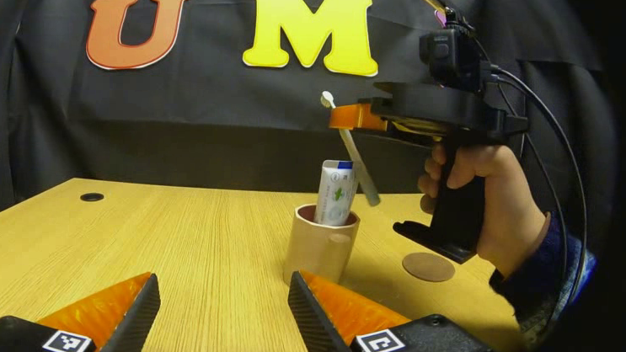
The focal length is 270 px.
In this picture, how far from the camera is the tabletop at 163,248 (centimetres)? Approximately 29.8 centimetres.
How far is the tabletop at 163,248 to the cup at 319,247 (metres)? About 0.201 metres, straight-line.
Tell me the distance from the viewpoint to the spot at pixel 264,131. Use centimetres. About 59.9 centimetres.
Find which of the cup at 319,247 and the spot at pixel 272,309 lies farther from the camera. the cup at 319,247
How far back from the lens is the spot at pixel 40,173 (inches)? Depth: 17.1 inches.
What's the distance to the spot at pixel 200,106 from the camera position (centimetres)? It's 54.2 centimetres away.
